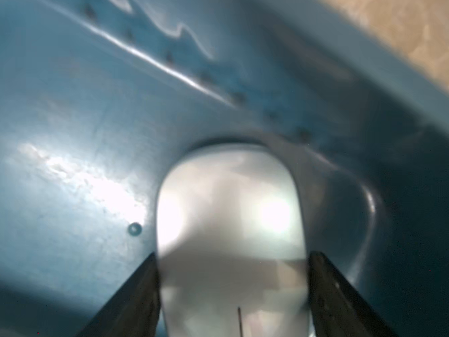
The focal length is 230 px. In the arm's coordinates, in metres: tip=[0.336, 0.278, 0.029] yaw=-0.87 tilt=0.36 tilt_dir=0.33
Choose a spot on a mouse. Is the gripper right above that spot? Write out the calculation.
Mouse: at (233, 214)
Where the gripper would land: (238, 267)
Error right in the picture ≈ -0.004 m
Error up in the picture ≈ 0.025 m
Picture right, in the arm's axes = (cos(yaw), sin(yaw)) = (cos(-0.87), sin(-0.87)) = (0.645, -0.764)
Picture up, in the arm's axes = (-sin(yaw), cos(yaw)) = (0.764, 0.645)
Move = error right · picture right + error up · picture up = -0.004 · (0.645, -0.764) + 0.025 · (0.764, 0.645) = (0.017, 0.019) m
Target = tip + move = (0.336, 0.278) + (0.017, 0.019) = (0.353, 0.297) m
Distance to move = √(0.017² + 0.019²) = 0.025 m
Lined up (within 0.02 m)? 0.025 ≥ 0.02, so no
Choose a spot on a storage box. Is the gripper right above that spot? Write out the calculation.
Storage box: at (23, 85)
Where the gripper would land: (238, 267)
Error right in the picture ≈ -0.083 m
Error up in the picture ≈ 0.069 m
Picture right, in the arm's axes = (cos(yaw), sin(yaw)) = (cos(-0.87), sin(-0.87)) = (0.645, -0.764)
Picture up, in the arm's axes = (-sin(yaw), cos(yaw)) = (0.764, 0.645)
Move = error right · picture right + error up · picture up = -0.083 · (0.645, -0.764) + 0.069 · (0.764, 0.645) = (-0.001, 0.108) m
Target = tip + move = (0.336, 0.278) + (-0.001, 0.108) = (0.335, 0.386) m
Distance to move = √((-0.001)² + 0.108²) = 0.108 m
Lined up (within 0.02 m)? 0.108 ≥ 0.02, so no
